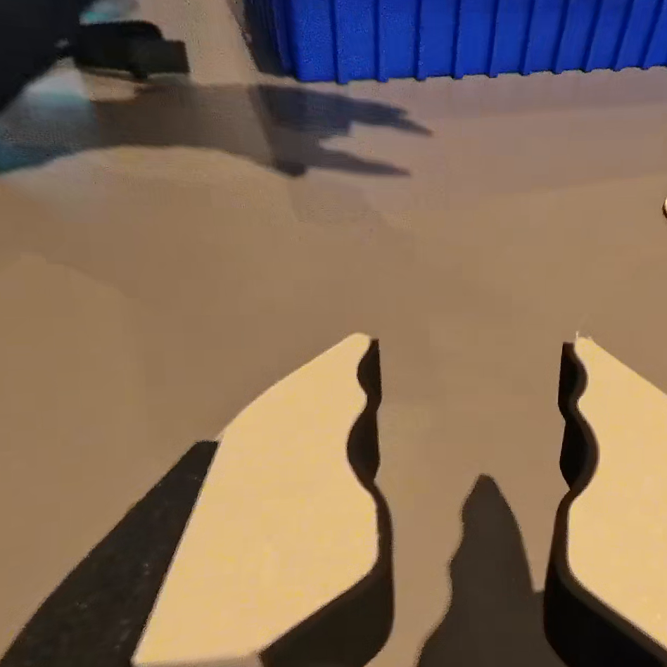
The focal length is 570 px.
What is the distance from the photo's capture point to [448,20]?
448 millimetres

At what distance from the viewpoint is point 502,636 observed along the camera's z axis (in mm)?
160

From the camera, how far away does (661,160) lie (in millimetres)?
375

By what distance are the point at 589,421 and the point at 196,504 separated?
64mm

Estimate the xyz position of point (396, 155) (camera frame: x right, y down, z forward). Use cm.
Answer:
(4.7, -11.5, 38.4)

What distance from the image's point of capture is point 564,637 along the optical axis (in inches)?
2.62

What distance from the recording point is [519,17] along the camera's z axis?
0.454 m

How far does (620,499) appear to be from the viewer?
0.074 m

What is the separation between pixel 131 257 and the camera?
0.311 meters

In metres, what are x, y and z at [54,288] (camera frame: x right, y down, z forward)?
(-0.117, -0.017, 0.296)

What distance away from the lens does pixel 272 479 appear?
8.9cm

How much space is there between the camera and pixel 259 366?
0.826ft

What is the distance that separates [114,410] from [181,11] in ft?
1.514

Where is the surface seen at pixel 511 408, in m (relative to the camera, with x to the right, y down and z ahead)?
(0.076, 0.032, 0.224)
